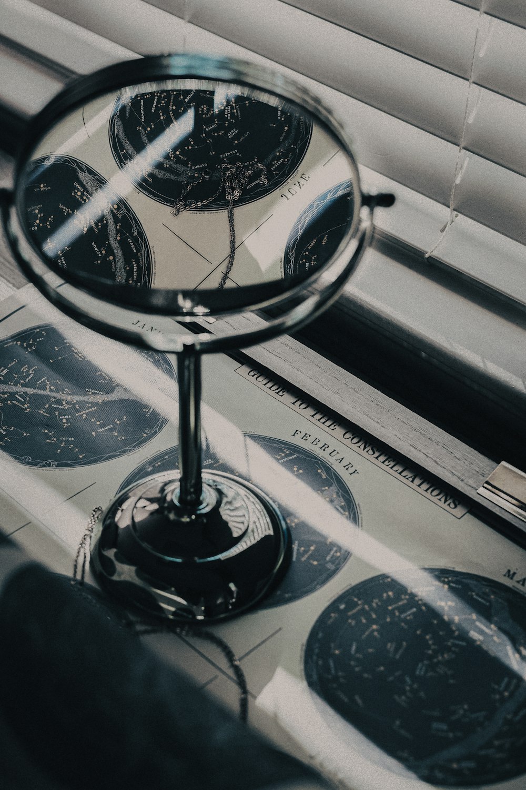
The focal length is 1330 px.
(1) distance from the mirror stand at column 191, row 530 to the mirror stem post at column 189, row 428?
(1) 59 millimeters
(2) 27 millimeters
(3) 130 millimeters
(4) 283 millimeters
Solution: 1
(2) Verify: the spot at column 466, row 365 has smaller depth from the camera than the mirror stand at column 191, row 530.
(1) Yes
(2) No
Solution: 2
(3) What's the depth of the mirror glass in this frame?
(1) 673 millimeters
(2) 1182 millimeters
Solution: 1
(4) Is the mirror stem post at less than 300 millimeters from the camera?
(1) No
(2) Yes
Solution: 1
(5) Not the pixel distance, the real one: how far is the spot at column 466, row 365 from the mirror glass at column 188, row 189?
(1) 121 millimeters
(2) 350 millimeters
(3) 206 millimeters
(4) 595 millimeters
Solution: 3
